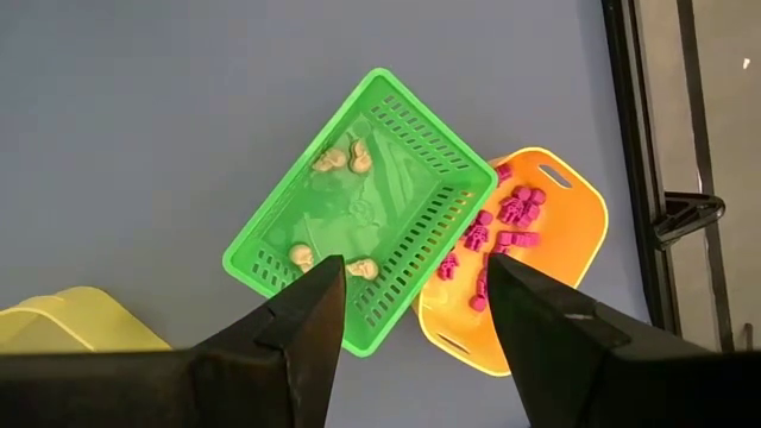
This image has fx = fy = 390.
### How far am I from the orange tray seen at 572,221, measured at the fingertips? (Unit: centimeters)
That's about 24.6 centimeters.

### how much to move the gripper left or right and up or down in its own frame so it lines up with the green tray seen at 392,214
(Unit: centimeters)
Go 0.1 centimeters right and 5.0 centimeters down.

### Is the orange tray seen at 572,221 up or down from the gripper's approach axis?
Move down.

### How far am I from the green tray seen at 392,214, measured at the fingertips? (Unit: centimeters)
That's about 19.2 centimeters.

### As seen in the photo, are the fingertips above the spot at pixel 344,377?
Yes.

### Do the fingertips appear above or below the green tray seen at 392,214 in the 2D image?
In the 2D image, the fingertips are below the green tray seen at 392,214.

